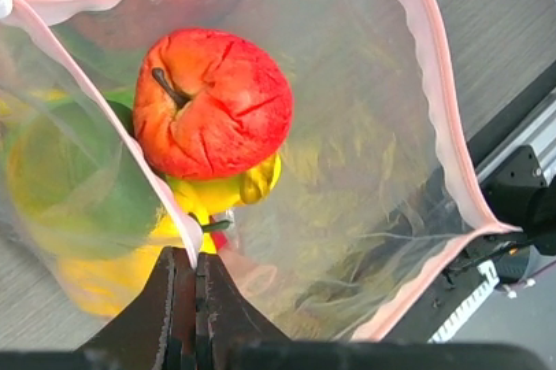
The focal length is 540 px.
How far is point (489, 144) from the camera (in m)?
0.631
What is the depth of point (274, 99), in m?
0.207
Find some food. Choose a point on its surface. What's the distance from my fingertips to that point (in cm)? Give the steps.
Where the fingertips would meet: at (193, 259), depth ≈ 14.9 cm
Food: at (214, 97), depth ≈ 20.4 cm
Forward = object depth - fingertip depth = 20.4 - 14.9 = 5.5 cm
Right of the fingertips ≈ 0.7 cm
Down from the fingertips ≈ -5.4 cm
Straight-line distance = sqrt(forward^2 + right^2 + down^2) = sqrt(5.5^2 + 0.7^2 + (-5.4)^2) = 7.7 cm
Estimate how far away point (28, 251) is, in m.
0.407
